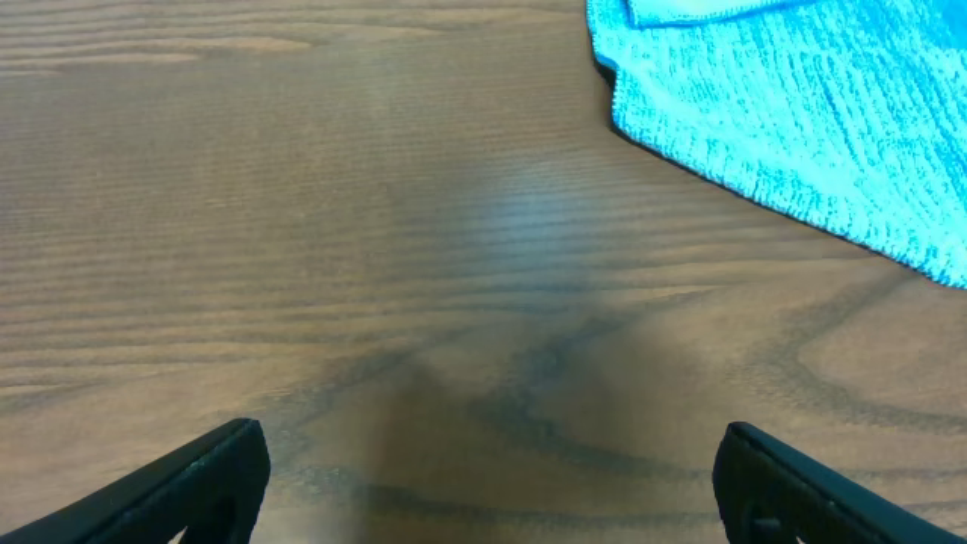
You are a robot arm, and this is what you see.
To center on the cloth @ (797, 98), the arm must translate right.
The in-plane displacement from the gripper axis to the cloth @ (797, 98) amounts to 0.165 m to the right and 0.041 m up.
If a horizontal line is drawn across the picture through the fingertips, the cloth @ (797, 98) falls above it.
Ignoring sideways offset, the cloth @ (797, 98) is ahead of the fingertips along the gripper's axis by 0.203 m.
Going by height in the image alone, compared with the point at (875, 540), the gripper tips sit higher.
